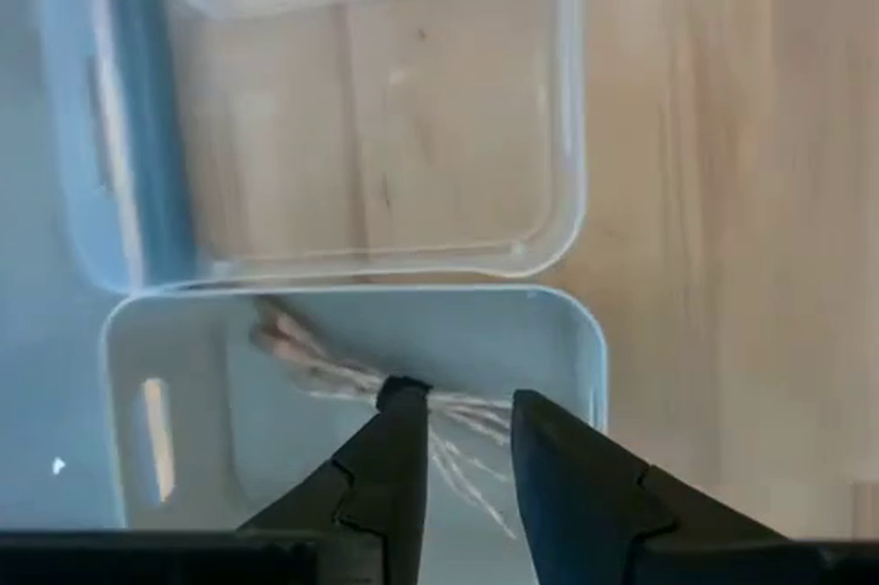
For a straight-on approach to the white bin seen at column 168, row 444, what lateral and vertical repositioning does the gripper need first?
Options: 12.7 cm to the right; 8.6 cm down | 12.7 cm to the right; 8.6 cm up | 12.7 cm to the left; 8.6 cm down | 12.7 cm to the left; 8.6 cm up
12.7 cm to the left; 8.6 cm down
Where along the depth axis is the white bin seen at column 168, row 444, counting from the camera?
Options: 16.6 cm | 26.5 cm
26.5 cm
